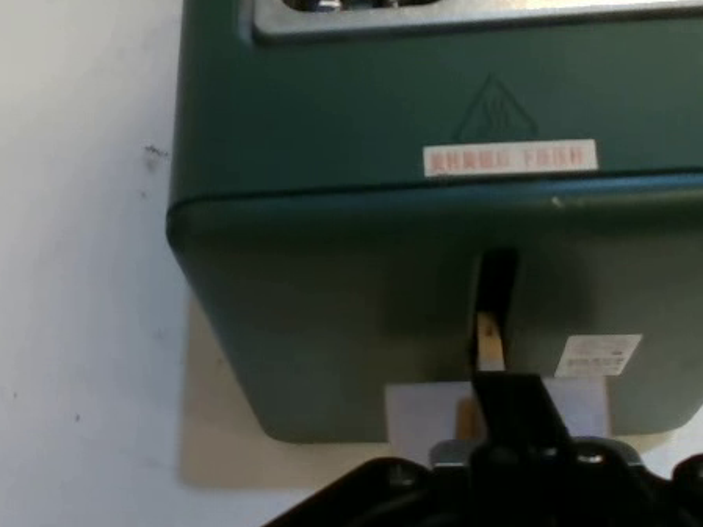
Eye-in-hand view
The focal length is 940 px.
**Question:** Give me the range from the camera to the point at (678, 338). Give it in mm. Tell me briefly.
**Answer:** I'd estimate 220 mm.

**Question:** Give me the range from the camera to the point at (656, 327). Give it in mm. Tell me briefly.
**Answer:** I'd estimate 214 mm.

**Question:** Give me the range from the camera to the point at (346, 47). Give it in mm. Tell me briefly.
**Answer:** I'd estimate 184 mm.

